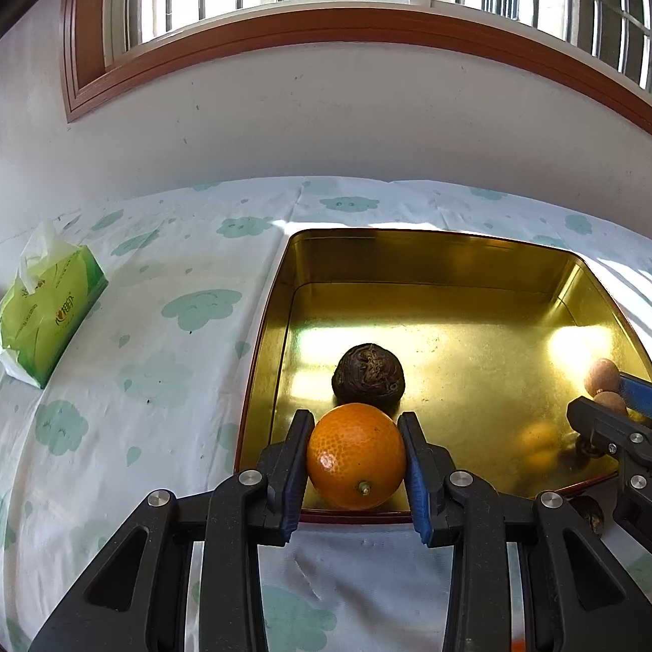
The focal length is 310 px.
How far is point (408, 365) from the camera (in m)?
0.189
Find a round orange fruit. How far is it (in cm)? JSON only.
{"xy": [356, 453], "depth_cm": 8.8}
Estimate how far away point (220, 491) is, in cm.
6.8
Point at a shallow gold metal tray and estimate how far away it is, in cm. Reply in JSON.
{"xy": [496, 328], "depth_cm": 21.1}
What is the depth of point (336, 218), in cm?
31.3
